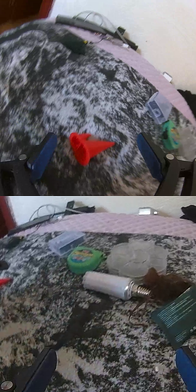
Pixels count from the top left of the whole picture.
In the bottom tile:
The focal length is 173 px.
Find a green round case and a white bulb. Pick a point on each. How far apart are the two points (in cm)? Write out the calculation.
Green round case: at (83, 258), depth ≈ 29.4 cm
White bulb: at (112, 286), depth ≈ 24.0 cm
Offset across the image ≈ 7.7 cm
Depth offset = 29.4 - 24.0 = 5.4 cm
Straight-line distance = √(offset across the image² + depth offset²) = √(7.7² + 5.4²) = 9.4 cm
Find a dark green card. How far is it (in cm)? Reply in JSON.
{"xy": [184, 316], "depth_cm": 20.5}
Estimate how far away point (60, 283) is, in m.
0.278
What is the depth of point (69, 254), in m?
0.303
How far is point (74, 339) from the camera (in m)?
0.206
